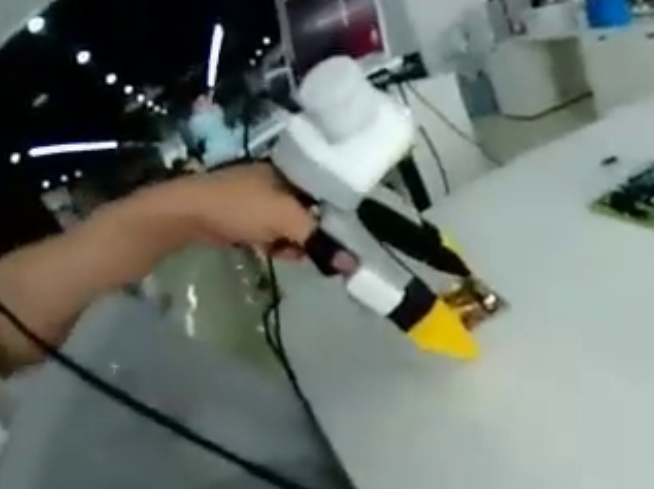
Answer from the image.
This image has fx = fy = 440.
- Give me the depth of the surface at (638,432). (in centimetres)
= 15.4
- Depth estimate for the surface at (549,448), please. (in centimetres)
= 17.7
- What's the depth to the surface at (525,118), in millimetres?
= 3396
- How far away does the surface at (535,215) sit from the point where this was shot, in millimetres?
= 391
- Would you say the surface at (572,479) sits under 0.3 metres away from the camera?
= yes
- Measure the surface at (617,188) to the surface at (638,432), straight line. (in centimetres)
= 29.0
